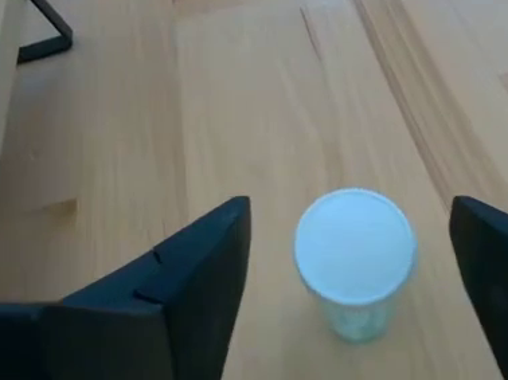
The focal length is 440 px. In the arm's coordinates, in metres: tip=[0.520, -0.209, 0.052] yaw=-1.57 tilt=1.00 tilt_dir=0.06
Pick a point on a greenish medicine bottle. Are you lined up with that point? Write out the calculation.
Greenish medicine bottle: at (355, 259)
Spot straight below the gripper: (343, 217)
Offset right in the picture ≈ 0.002 m
Offset up in the picture ≈ -0.014 m
Picture right, in the arm's axes = (cos(yaw), sin(yaw)) = (cos(-1.57), sin(-1.57)) = (0.001, -1.000)
Picture up, in the arm's axes = (-sin(yaw), cos(yaw)) = (1.000, 0.001)
Move = offset right × picture right + offset up × picture up = 0.002 × (0.001, -1.000) + (-0.014) × (1.000, 0.001) = (-0.014, -0.002) m
Goal = tip + move = (0.520, -0.209) + (-0.014, -0.002) = (0.506, -0.211) m
Distance to move = √((-0.014)² + (-0.002)²) = 0.014 m
Lined up (within 0.02 m)? 0.014 < 0.02, so yes
